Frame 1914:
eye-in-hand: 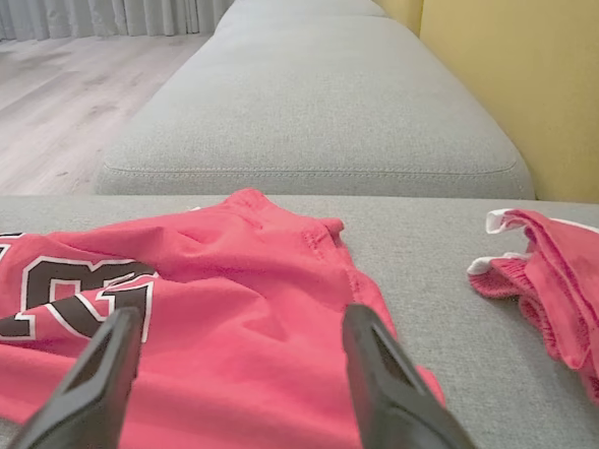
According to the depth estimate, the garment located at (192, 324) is 25.4 centimeters from the camera.
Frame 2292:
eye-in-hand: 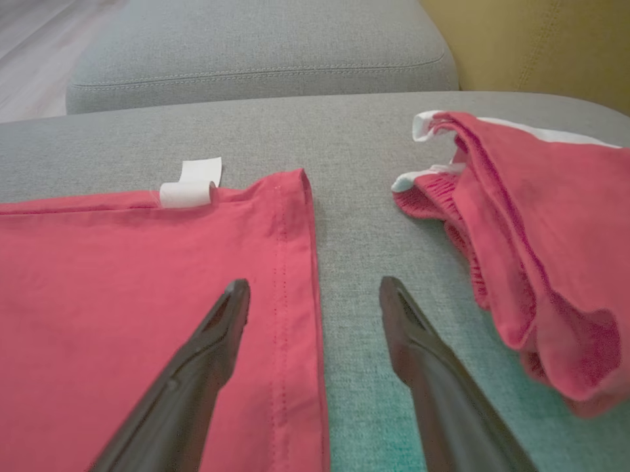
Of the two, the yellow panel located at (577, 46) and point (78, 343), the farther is the yellow panel located at (577, 46).
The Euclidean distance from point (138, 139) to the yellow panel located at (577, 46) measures 46.2 centimeters.
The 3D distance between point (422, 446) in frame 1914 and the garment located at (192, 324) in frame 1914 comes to 19.7 centimeters.
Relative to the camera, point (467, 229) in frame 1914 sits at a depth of 39.8 centimeters.
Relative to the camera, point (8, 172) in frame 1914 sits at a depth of 144.4 centimeters.
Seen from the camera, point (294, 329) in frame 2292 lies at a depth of 13.2 centimeters.
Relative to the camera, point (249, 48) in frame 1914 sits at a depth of 105.1 centimeters.
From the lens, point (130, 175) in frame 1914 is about 60.7 centimeters away.
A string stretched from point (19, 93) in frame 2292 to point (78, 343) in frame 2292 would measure 153.2 centimeters.
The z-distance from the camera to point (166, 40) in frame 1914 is 337.4 centimeters.
